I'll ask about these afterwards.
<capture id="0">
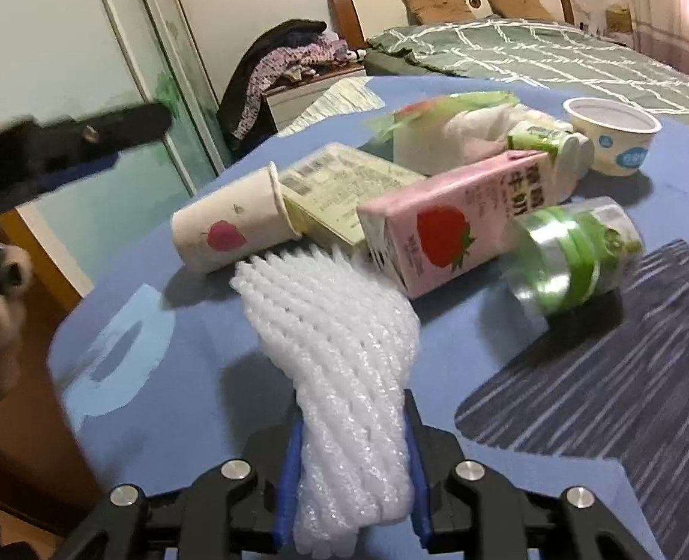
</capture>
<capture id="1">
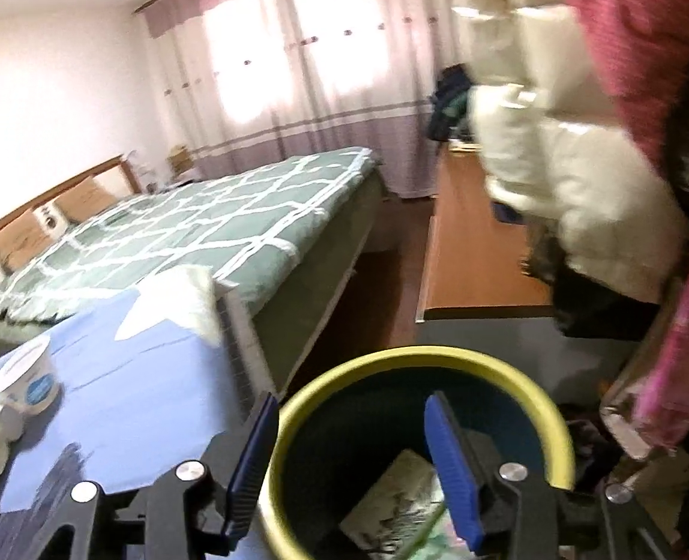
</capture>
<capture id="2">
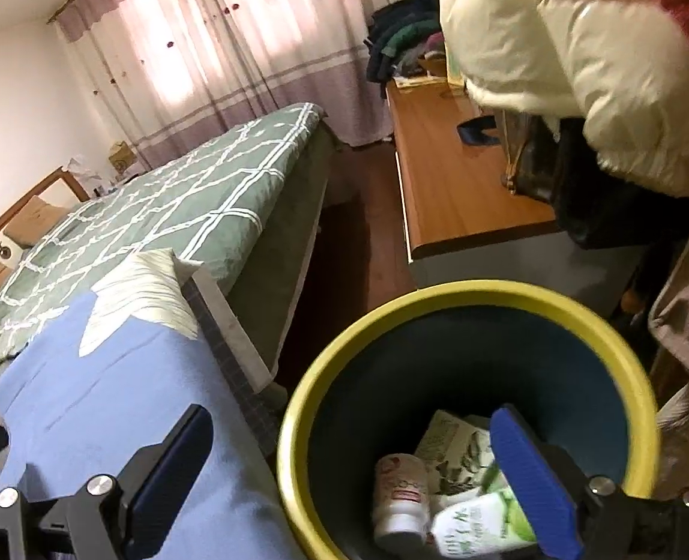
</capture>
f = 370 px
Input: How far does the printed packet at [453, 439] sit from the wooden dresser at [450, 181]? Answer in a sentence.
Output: The Euclidean distance from the wooden dresser at [450, 181] to the printed packet at [453, 439] measures 0.525 meters.
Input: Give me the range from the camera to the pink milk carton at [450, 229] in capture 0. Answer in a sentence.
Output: The scene depth at the pink milk carton at [450, 229] in capture 0 is 0.188 meters.
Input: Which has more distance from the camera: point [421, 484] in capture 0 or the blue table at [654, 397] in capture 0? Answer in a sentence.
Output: Between point [421, 484] in capture 0 and the blue table at [654, 397] in capture 0, the one that lies farther from the camera is the blue table at [654, 397] in capture 0.
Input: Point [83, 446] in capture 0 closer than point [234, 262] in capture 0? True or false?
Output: true
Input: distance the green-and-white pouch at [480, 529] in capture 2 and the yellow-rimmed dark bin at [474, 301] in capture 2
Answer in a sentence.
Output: Measured in 3D, the distance from the green-and-white pouch at [480, 529] in capture 2 to the yellow-rimmed dark bin at [474, 301] in capture 2 is 0.176 meters.
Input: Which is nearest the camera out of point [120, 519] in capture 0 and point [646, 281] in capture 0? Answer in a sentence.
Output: Between point [646, 281] in capture 0 and point [120, 519] in capture 0, the nearer to the camera turns out to be point [120, 519] in capture 0.
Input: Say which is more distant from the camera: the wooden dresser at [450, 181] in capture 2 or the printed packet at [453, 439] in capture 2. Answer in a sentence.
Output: Of the pair the wooden dresser at [450, 181] in capture 2 and the printed packet at [453, 439] in capture 2, the one farther out is the wooden dresser.
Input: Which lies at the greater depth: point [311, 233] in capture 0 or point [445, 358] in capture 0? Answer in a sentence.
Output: In terms of distance to the camera, between point [311, 233] in capture 0 and point [445, 358] in capture 0 the larger belongs to point [311, 233] in capture 0.
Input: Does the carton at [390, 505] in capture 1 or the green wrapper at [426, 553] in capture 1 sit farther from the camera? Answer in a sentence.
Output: For the carton at [390, 505] in capture 1 versus the green wrapper at [426, 553] in capture 1, the deeper object is the carton.
